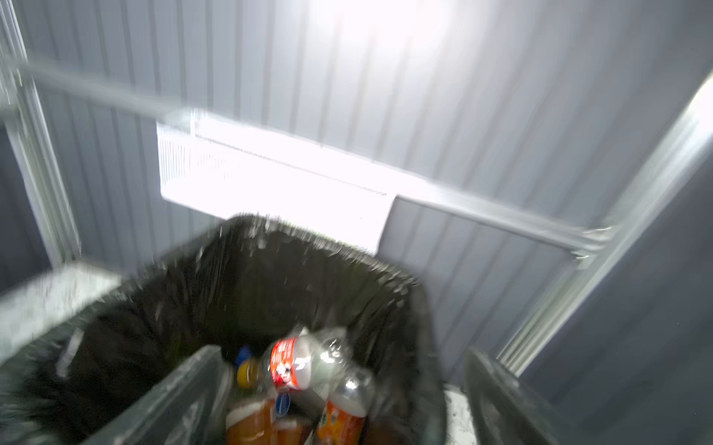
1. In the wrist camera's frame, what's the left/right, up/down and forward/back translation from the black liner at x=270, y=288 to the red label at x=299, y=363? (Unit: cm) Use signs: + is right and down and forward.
[6.8, 6.2, -10.5]
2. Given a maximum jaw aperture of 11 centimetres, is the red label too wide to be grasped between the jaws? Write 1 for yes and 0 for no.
0
